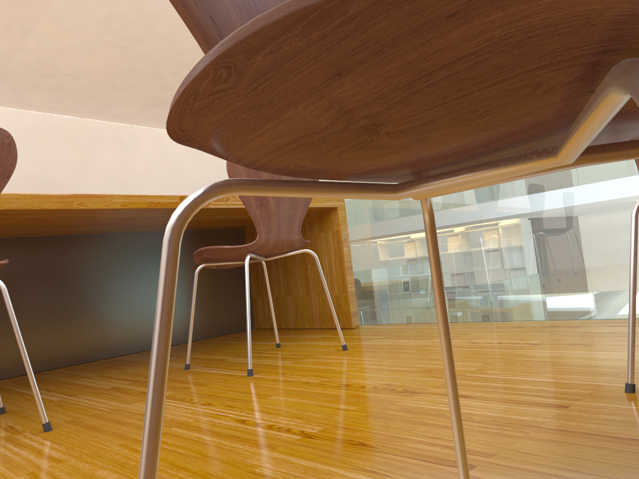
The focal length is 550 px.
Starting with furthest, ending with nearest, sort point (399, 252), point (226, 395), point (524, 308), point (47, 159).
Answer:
point (47, 159) → point (399, 252) → point (524, 308) → point (226, 395)

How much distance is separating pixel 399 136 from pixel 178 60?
6956 mm

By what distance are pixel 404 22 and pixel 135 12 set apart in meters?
6.08

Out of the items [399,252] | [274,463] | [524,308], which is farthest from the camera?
[399,252]

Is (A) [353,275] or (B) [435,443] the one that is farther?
(A) [353,275]

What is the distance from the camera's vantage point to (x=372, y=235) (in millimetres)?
2558

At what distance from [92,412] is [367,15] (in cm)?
140

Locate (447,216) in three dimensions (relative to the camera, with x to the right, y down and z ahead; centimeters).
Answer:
(53, -10, 230)

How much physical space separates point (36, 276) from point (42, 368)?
0.38 metres

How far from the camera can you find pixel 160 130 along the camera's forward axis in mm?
9015

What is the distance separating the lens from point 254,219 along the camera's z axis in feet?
5.71

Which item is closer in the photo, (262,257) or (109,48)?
(262,257)

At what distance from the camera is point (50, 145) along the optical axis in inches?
307

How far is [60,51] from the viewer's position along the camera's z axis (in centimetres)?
613

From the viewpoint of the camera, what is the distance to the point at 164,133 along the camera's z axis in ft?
29.7

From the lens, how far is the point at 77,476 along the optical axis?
0.90m

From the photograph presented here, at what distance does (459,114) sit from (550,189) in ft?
6.33

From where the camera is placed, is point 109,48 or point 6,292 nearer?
point 6,292

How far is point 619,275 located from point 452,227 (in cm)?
64

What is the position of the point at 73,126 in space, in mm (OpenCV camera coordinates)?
(-3577, -1646, 8041)

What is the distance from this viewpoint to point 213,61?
25 centimetres

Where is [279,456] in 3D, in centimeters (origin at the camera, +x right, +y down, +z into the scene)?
(-6, 35, 89)

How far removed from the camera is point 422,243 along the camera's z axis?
2387mm
